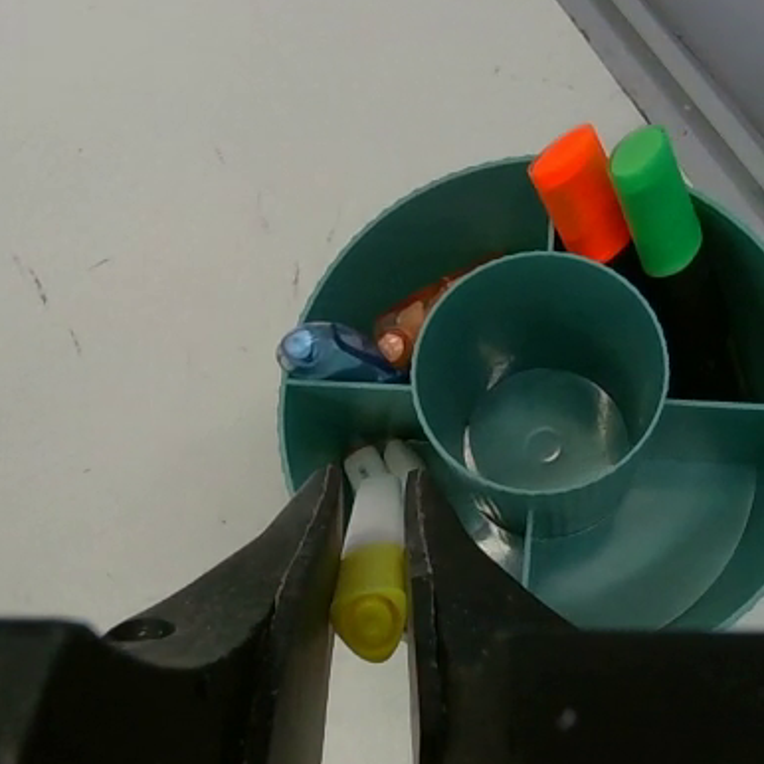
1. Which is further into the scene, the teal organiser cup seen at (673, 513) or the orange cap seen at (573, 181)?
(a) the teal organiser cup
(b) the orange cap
a
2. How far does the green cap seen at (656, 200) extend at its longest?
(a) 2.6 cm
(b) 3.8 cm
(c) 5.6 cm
b
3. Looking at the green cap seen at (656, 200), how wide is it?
1.7 cm.
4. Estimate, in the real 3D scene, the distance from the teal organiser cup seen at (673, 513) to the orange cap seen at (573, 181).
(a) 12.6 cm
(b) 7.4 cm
a
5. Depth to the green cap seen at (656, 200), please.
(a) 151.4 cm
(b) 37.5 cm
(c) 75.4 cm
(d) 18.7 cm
d
